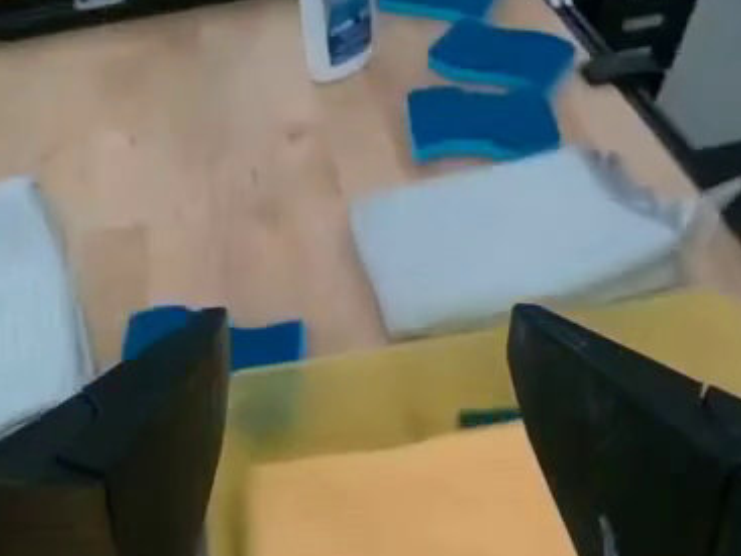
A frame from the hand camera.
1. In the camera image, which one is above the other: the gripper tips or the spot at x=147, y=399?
The gripper tips appear above the spot at x=147, y=399 in the camera image.
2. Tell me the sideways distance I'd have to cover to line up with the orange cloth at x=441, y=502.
Maybe 1.9 inches right.
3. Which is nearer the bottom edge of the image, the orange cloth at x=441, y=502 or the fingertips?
The orange cloth at x=441, y=502 is nearer the bottom of the image than the fingertips.
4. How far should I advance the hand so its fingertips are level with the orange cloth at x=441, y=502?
I'd say 4.8 inches.
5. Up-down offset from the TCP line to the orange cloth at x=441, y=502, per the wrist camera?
6.1 inches down relative to the gripper axis.
